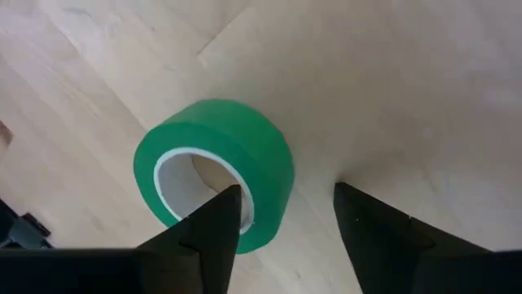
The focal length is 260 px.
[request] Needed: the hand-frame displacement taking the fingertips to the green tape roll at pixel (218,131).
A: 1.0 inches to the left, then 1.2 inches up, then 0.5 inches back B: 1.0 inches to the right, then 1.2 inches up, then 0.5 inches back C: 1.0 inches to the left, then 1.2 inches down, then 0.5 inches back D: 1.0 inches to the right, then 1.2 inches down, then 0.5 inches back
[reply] A
